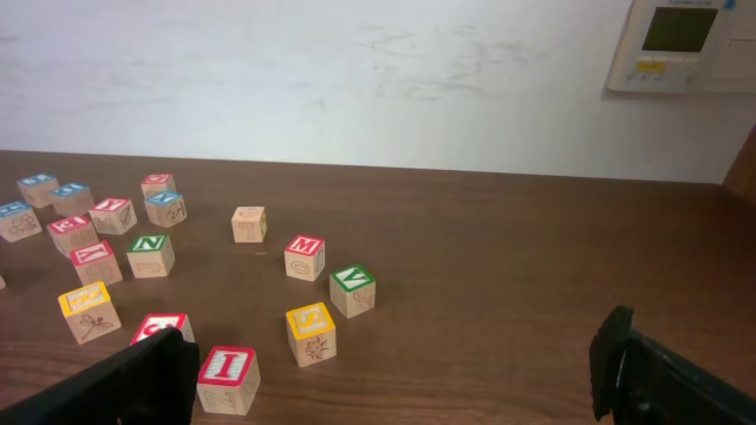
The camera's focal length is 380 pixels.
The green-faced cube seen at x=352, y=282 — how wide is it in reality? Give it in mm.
42
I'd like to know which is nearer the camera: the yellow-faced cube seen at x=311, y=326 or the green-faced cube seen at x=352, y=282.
yellow-faced cube
